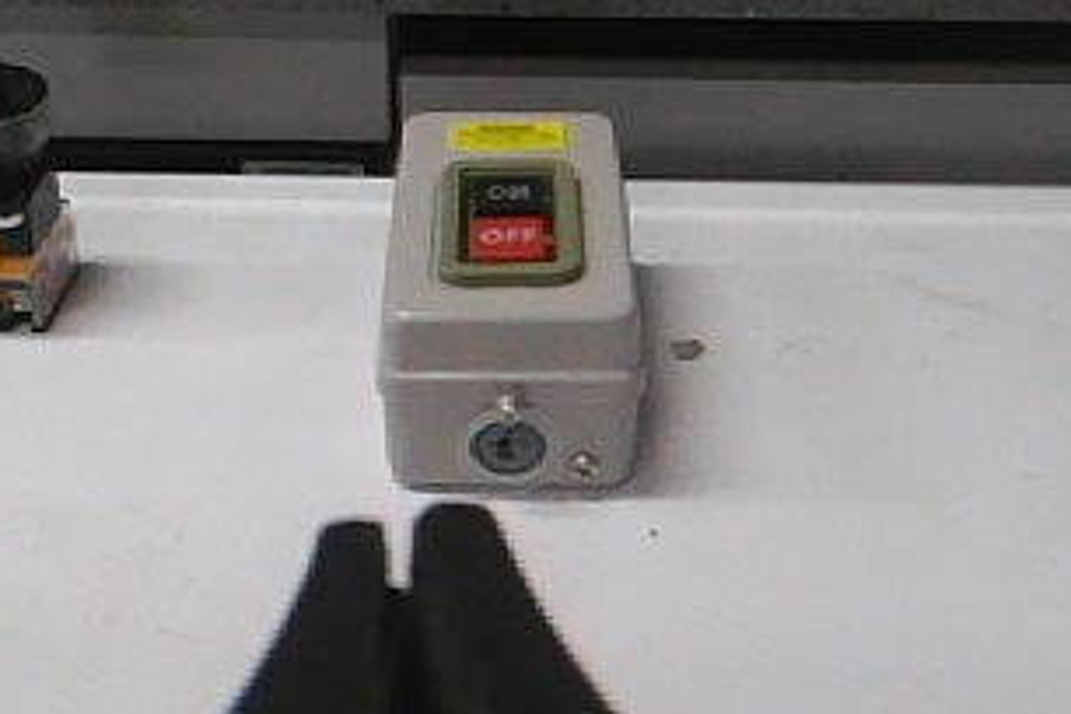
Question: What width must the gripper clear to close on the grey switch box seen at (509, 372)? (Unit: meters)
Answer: 0.054 meters.

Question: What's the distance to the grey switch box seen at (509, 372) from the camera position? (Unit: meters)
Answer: 0.373 meters.

